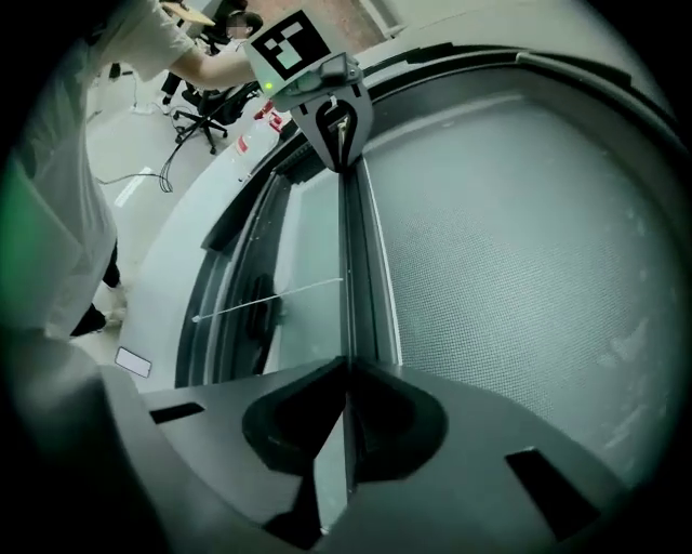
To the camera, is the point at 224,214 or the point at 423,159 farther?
the point at 224,214

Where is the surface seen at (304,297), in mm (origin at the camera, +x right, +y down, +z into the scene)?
(-71, 32, 253)

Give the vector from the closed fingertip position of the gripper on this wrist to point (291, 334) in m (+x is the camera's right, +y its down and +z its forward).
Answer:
(-0.081, 0.036, 0.130)

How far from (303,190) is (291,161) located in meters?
0.093

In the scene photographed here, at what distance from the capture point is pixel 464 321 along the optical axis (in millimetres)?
135

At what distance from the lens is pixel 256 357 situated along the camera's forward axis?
0.713 feet

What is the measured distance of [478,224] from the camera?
15.4cm

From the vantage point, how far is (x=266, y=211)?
342 mm

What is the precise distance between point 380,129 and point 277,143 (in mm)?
1003

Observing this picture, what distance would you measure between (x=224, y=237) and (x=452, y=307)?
88.9 cm

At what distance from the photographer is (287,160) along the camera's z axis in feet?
1.291

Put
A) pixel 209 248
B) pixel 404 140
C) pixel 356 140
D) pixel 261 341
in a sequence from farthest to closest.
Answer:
pixel 209 248 → pixel 404 140 → pixel 261 341 → pixel 356 140

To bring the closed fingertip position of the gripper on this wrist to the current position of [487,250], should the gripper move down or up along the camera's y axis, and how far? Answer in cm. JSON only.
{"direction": "up", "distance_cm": 8.1}

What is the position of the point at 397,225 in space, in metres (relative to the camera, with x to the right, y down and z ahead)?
(0.067, -0.071, 0.215)

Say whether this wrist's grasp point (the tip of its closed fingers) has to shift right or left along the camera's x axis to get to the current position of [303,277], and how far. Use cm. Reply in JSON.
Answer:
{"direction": "left", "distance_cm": 7.2}

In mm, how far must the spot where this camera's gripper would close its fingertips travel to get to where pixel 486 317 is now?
140

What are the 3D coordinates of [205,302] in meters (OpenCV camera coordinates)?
(-0.711, 0.127, 0.657)

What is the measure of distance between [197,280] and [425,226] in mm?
986

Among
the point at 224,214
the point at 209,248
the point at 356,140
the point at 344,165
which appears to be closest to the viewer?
the point at 356,140

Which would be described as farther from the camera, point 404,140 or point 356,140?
point 404,140

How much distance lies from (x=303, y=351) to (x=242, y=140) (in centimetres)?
137.1

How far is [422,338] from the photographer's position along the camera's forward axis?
14.5 centimetres

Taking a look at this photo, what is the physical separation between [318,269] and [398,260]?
13.3 cm

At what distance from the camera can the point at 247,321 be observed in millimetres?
227

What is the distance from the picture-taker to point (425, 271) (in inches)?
6.68

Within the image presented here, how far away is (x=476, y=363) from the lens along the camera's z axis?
0.121 m
